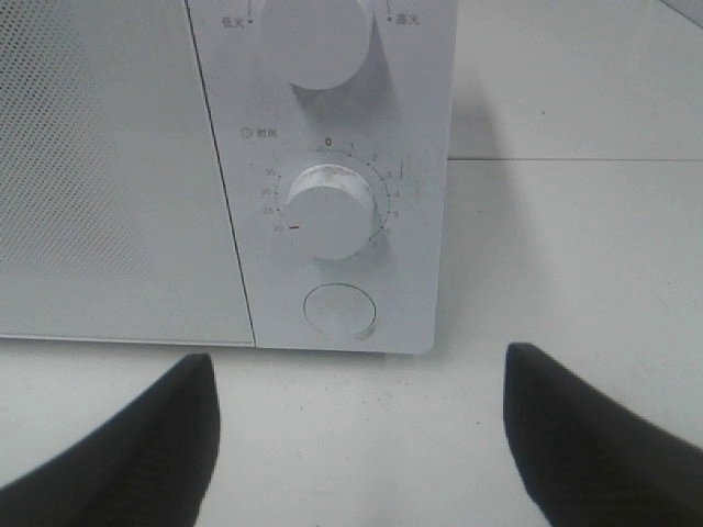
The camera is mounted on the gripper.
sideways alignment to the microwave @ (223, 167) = left: 5 centimeters
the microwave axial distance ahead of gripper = 12 centimeters
